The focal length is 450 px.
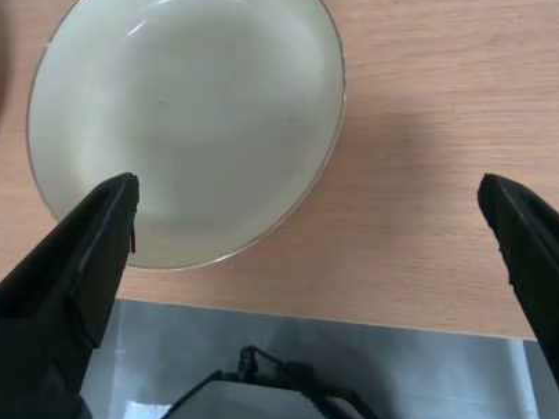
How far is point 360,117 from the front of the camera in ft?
0.600

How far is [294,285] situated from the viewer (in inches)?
6.79

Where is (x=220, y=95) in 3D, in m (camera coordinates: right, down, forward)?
(-0.027, -0.051, 0.199)

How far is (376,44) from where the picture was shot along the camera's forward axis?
0.189 m

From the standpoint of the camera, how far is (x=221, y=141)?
19.4 cm

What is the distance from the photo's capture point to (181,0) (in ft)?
0.705

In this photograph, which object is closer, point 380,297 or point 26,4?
point 380,297

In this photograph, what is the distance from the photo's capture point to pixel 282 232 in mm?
179

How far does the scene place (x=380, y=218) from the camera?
0.563 ft

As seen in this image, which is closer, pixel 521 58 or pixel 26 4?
pixel 521 58

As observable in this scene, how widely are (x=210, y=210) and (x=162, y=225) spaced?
0.022m

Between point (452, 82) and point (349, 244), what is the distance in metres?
0.078

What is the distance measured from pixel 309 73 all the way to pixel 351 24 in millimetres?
30

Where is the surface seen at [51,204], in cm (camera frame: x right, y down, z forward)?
(-9.7, -0.2, 18.9)

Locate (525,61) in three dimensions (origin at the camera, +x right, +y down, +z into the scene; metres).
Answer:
(0.097, -0.059, 0.174)

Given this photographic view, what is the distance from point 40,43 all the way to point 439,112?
203 mm

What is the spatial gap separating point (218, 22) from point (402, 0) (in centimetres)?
8.4

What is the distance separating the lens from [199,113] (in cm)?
19.9

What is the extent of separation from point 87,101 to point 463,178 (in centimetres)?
17.0

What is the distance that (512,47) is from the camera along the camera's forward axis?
17.7cm
